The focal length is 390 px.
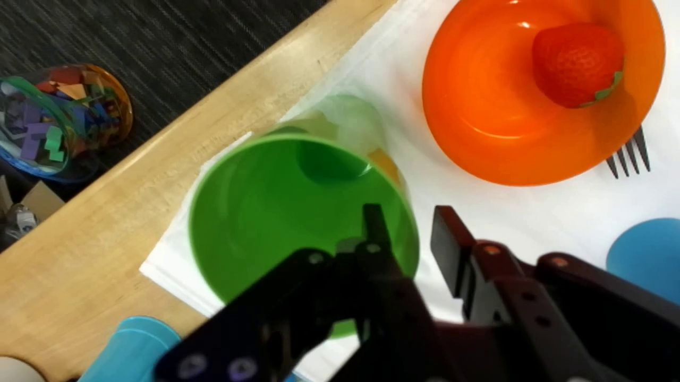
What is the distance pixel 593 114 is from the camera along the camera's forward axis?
23.0cm

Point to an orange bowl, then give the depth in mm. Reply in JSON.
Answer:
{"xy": [477, 122], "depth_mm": 250}

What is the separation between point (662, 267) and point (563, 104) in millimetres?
137

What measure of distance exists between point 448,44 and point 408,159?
81mm

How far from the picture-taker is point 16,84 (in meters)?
1.029

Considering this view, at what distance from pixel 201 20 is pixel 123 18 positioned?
0.774 ft

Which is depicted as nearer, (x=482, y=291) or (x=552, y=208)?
(x=482, y=291)

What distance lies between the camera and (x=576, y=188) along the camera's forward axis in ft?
0.888

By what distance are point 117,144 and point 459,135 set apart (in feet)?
4.462

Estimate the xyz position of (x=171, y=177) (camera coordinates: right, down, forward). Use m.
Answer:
(-0.133, -0.011, 0.307)

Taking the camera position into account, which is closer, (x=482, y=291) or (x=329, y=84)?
(x=482, y=291)

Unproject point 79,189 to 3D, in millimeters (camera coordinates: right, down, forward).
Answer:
(-856, -4, 1278)

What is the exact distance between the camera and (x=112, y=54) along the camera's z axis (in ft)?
3.942

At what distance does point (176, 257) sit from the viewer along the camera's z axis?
33.5cm

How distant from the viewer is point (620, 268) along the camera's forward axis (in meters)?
0.276

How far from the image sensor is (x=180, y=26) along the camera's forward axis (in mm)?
1148

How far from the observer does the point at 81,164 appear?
1.246 m

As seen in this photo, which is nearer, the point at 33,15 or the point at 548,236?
the point at 548,236

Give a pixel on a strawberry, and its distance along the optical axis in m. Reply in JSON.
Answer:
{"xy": [577, 67], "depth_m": 0.204}

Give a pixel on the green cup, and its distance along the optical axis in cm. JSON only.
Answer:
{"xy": [254, 212], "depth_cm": 20.3}
